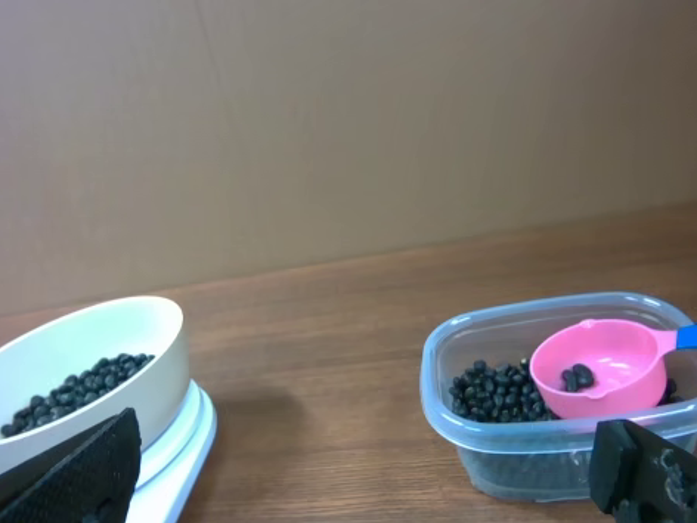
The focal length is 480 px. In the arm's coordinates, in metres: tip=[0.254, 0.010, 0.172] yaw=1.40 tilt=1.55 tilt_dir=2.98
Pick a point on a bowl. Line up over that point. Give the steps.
Bowl: pixel (133, 325)
Where the gripper would land: below the image
Error right in the image ≈ -0.235 m
Error up in the image ≈ 0.276 m
Image right, in the arm's axes = (cos(yaw), sin(yaw)) = (cos(1.40), sin(1.40)) = (0.170, 0.985)
Image up, in the arm's axes = (-sin(yaw), cos(yaw)) = (-0.985, 0.170)
Move = error right × image right + error up × image up = -0.235 × (0.170, 0.985) + 0.276 × (-0.985, 0.170) = (-0.312, -0.185) m
Goal = tip + move = (0.254, 0.010) + (-0.312, -0.185) = (-0.058, -0.175) m
Distance to move = √((-0.312)² + (-0.185)²) = 0.363 m
Lined up already (within 0.02 m)? 0.363 ≥ 0.02, so no
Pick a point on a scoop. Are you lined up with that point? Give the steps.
Scoop: pixel (622, 347)
Where the gripper would land: below the image
Error right in the image ≈ 0.131 m
Error up in the image ≈ 0.181 m
Image right, in the arm's axes = (cos(yaw), sin(yaw)) = (cos(1.40), sin(1.40)) = (0.170, 0.985)
Image up, in the arm's axes = (-sin(yaw), cos(yaw)) = (-0.985, 0.170)
Move = error right × image right + error up × image up = 0.131 × (0.170, 0.985) + 0.181 × (-0.985, 0.170) = (-0.156, 0.160) m
Goal = tip + move = (0.254, 0.010) + (-0.156, 0.160) = (0.098, 0.170) m
Distance to move = √((-0.156)² + 0.160²) = 0.223 m
Lined up (within 0.02 m)? 0.223 ≥ 0.02, so no
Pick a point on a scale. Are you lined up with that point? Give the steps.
Scale: pixel (176, 452)
Where the gripper would land: below the image
Error right in the image ≈ -0.174 m
Error up in the image ≈ 0.171 m
Image right, in the arm's axes = (cos(yaw), sin(yaw)) = (cos(1.40), sin(1.40)) = (0.170, 0.985)
Image up, in the arm's axes = (-sin(yaw), cos(yaw)) = (-0.985, 0.170)
Move = error right × image right + error up × image up = -0.174 × (0.170, 0.985) + 0.171 × (-0.985, 0.170) = (-0.198, -0.142) m
Goal = tip + move = (0.254, 0.010) + (-0.198, -0.142) = (0.056, -0.132) m
Distance to move = √((-0.198)² + (-0.142)²) = 0.244 m
Lined up (within 0.02 m)? 0.244 ≥ 0.02, so no
